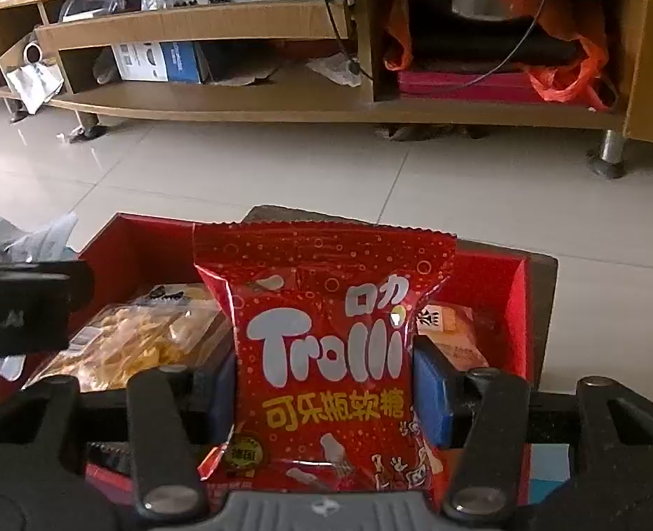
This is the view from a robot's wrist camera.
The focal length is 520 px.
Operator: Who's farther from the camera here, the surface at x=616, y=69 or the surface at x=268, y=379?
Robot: the surface at x=616, y=69
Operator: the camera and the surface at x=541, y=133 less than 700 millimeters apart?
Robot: nope
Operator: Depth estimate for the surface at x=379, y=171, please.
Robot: approximately 875 millimeters
